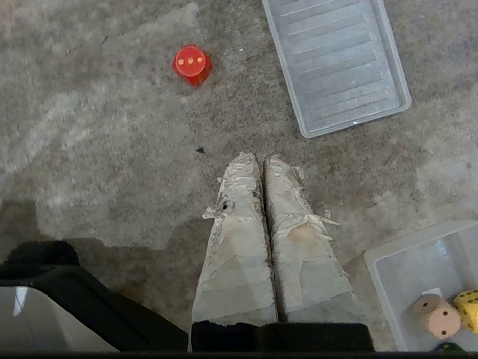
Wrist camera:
Prompt: Estimate how far from the lens the red die located at 192,64 is.
a: 35.5 inches b: 63.4 inches c: 19.8 inches
Response: c

Prompt: Quick check: width of the red die located at 192,64?
a: 2.3 inches b: 4.0 inches
Response: a

